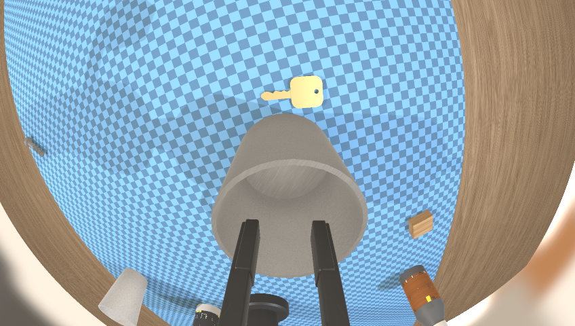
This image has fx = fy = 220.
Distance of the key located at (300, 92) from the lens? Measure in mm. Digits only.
176
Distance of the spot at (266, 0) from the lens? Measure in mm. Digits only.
144
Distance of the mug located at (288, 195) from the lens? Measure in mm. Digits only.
218
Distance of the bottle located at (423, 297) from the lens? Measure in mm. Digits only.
245
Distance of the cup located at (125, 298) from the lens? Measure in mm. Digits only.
226
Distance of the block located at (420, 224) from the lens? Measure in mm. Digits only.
234
